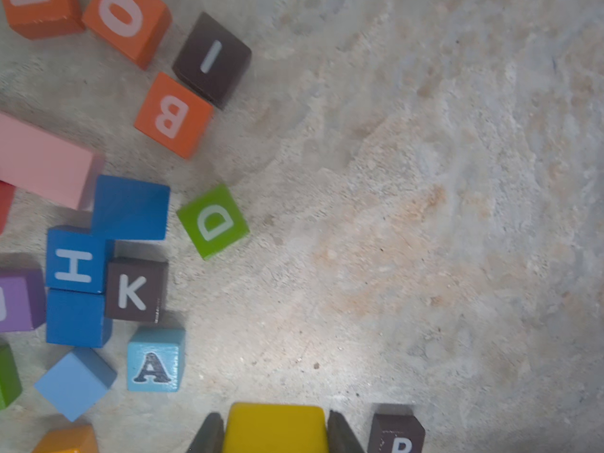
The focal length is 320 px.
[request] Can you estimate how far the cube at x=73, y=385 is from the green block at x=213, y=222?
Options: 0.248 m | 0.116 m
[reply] 0.116 m
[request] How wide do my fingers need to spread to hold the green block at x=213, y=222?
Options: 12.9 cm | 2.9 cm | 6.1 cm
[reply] 2.9 cm
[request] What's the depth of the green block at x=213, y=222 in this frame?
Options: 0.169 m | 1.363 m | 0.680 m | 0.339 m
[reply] 0.169 m
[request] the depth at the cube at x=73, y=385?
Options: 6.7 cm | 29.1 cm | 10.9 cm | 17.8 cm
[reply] 17.8 cm
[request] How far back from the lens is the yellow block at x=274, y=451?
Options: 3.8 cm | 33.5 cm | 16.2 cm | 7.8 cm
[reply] 7.8 cm
